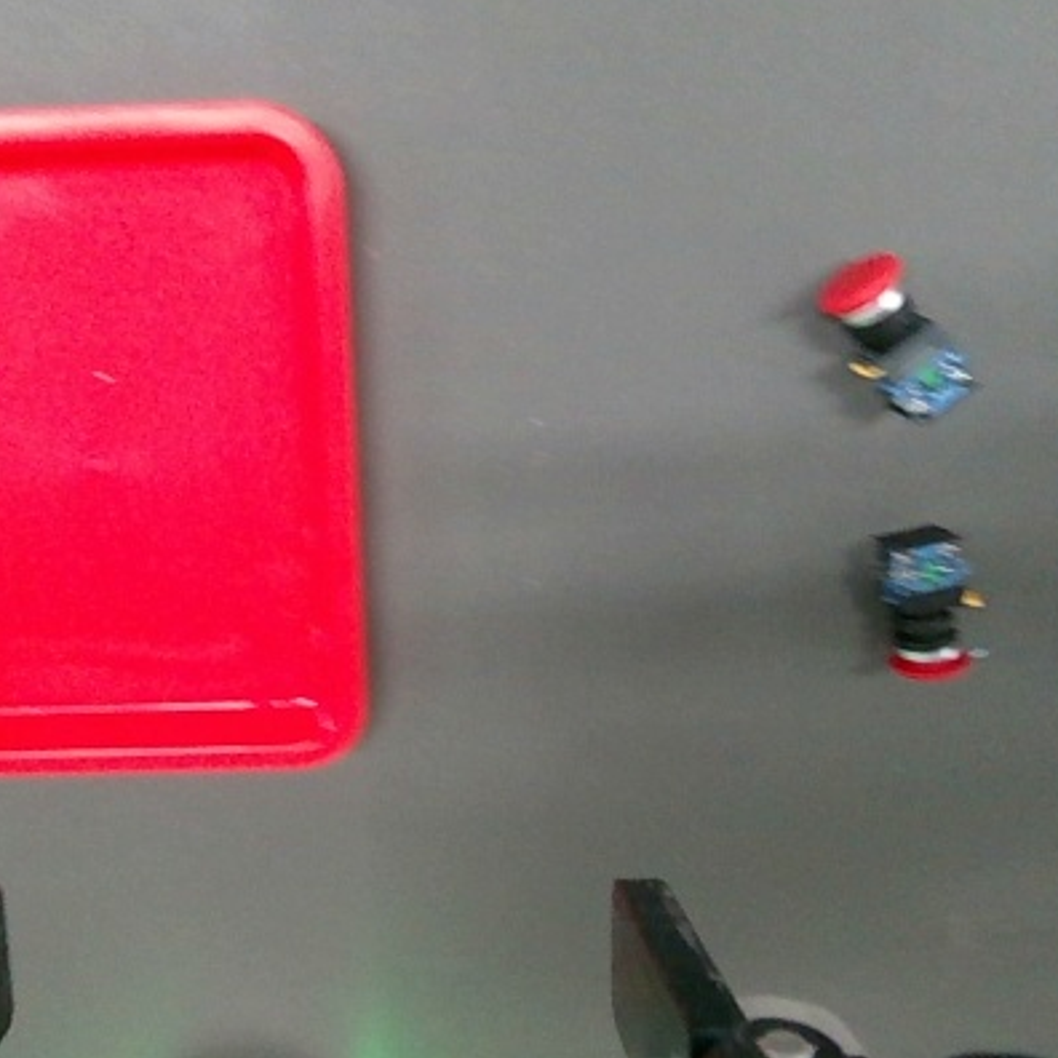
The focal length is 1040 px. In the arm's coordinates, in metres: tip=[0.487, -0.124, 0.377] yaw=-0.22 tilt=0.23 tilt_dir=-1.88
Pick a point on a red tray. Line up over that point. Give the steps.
Red tray: pixel (62, 439)
Spot straight below the gripper: (374, 448)
Error right in the picture ≈ -0.158 m
Error up in the picture ≈ 0.007 m
Picture right, in the arm's axes = (cos(yaw), sin(yaw)) = (cos(-0.22), sin(-0.22)) = (0.976, -0.218)
Picture up, in the arm's axes = (-sin(yaw), cos(yaw)) = (0.218, 0.976)
Move = error right * picture right + error up * picture up = -0.158 * (0.976, -0.218) + 0.007 * (0.218, 0.976) = (-0.153, 0.041) m
Target = tip + move = (0.487, -0.124) + (-0.153, 0.041) = (0.334, -0.083) m
Length of the move = sqrt((-0.153)^2 + 0.041^2) = 0.158 m
Lined up already (within 0.02 m)? 0.158 >= 0.02, so no
